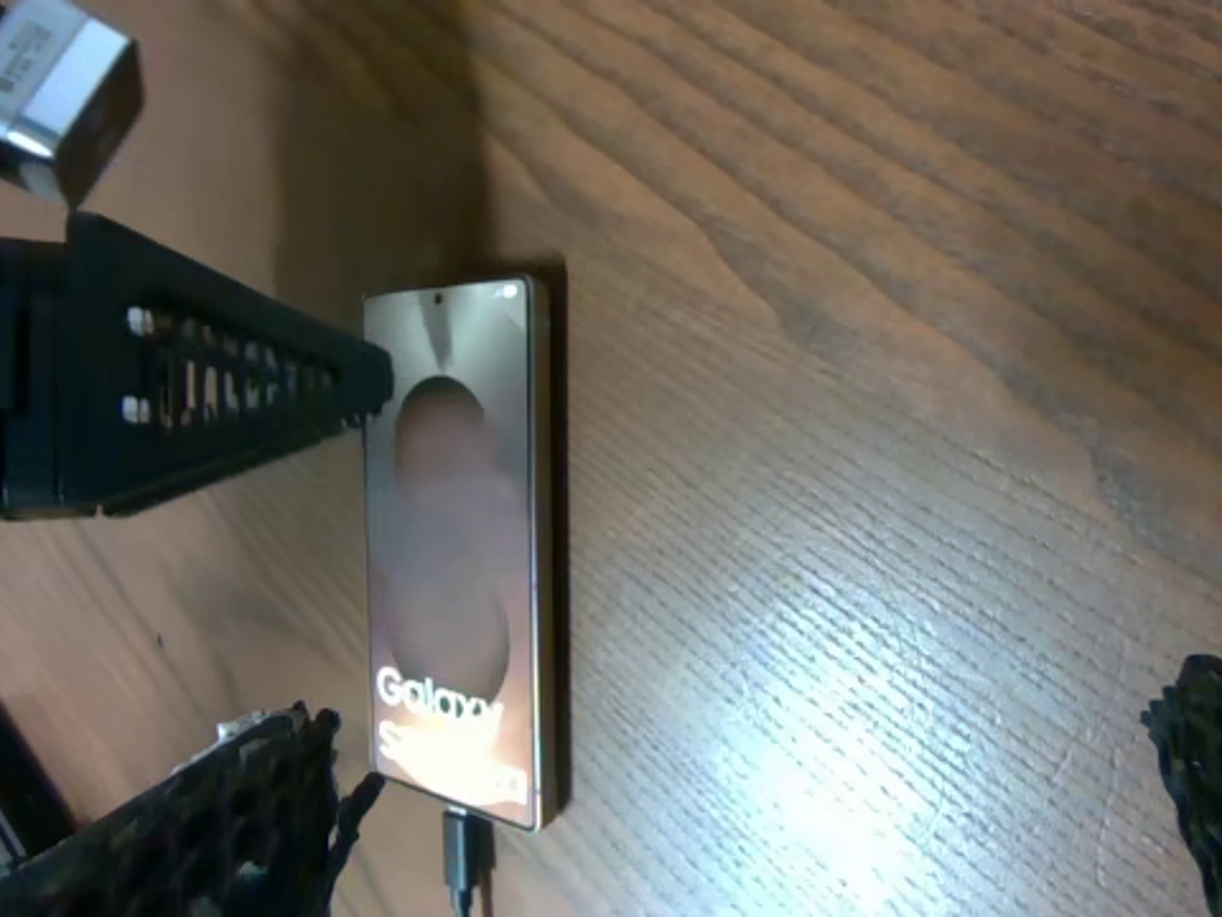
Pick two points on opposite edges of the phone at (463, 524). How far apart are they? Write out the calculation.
True size ≈ 15.8 cm
Edge pixels: (463, 284), (463, 808)
Size in pixels = 808 − 284 = 524 px
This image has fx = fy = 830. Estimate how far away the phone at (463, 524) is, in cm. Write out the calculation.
Distance = focal length × true size / size in pixels = 830 × 15.8 / 524 = 25.0 cm
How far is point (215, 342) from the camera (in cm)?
20.4
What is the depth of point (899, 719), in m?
0.191
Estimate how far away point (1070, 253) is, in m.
0.169
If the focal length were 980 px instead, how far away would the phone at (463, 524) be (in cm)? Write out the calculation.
Distance = focal length × true size / size in pixels = 980 × 15.8 / 524 = 29.5 cm
